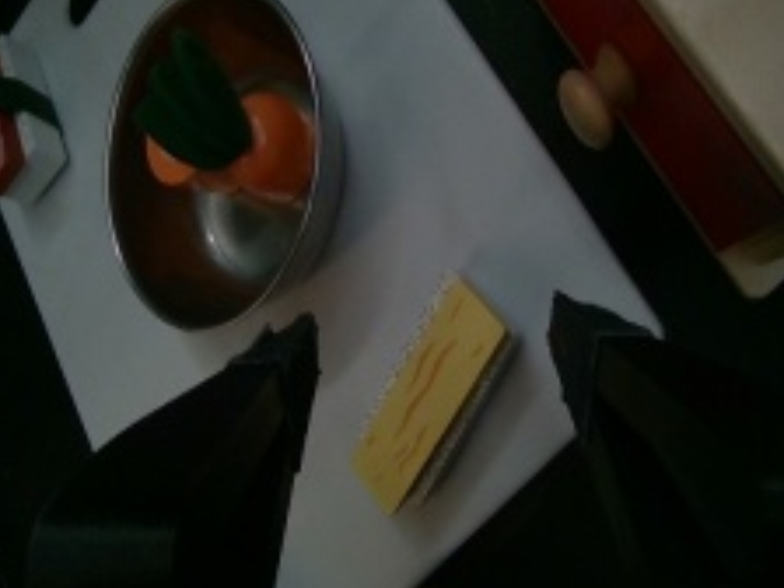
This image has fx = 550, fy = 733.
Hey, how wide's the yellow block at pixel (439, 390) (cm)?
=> about 3.0 cm
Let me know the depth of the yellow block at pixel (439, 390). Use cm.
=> about 22.0 cm
